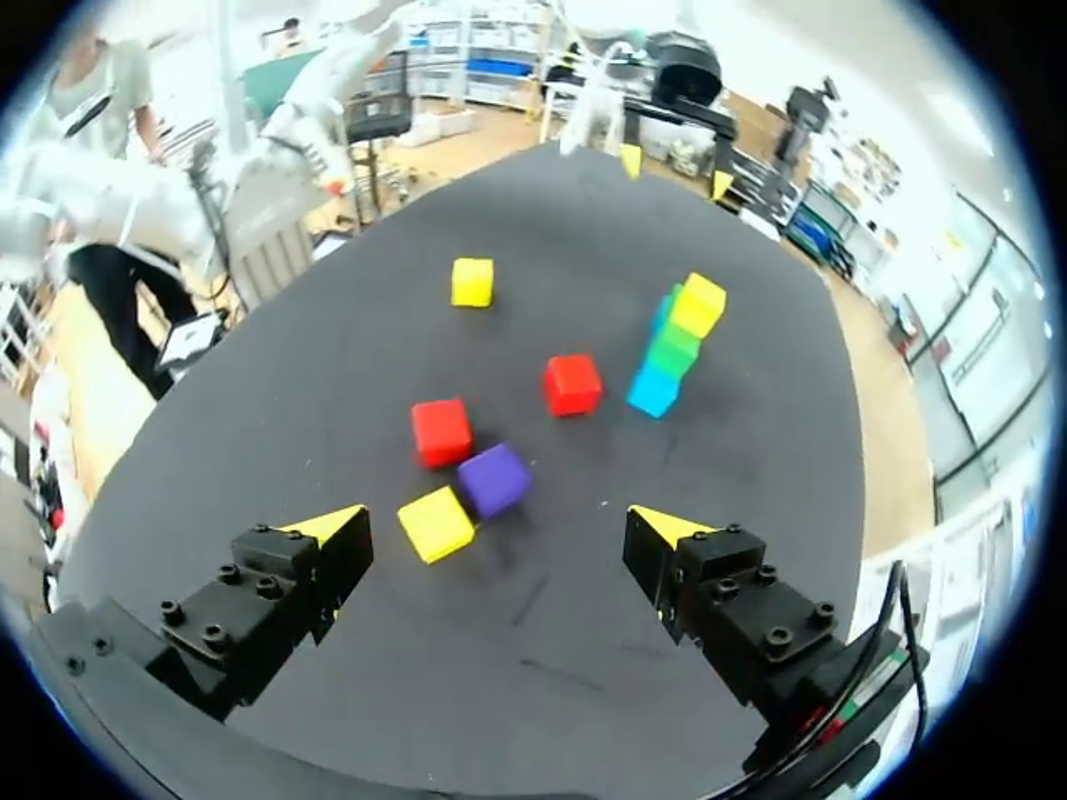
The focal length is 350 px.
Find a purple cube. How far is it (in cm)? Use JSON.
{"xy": [494, 477], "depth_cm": 19.0}
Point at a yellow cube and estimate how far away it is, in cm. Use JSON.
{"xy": [435, 524], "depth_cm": 17.1}
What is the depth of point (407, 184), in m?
1.958
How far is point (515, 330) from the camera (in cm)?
29.3
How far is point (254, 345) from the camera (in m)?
0.258
